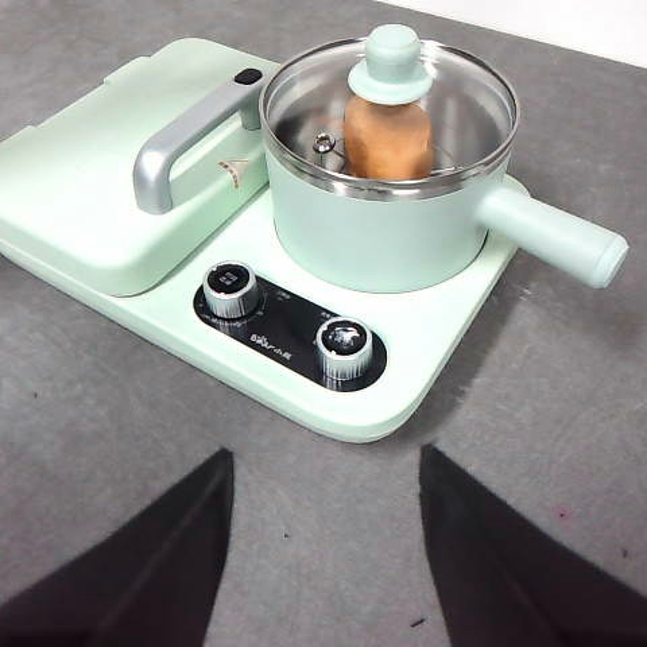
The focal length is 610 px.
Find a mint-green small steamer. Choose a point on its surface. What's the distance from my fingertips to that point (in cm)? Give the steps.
Where the fingertips would meet: at (328, 467), depth ≈ 12.3 cm
Mint-green small steamer: at (364, 235), depth ≈ 35.5 cm
Ahead = object depth - fingertip depth = 35.5 - 12.3 = 23.2 cm
Right of the fingertips ≈ 2.3 cm
Down from the fingertips ≈ -8.0 cm
Distance = sqrt(ahead^2 + right^2 + down^2) = sqrt(23.2^2 + 2.3^2 + (-8.0)^2) = 24.6 cm
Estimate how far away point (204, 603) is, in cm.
10.3
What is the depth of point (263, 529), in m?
0.35
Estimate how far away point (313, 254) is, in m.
0.39
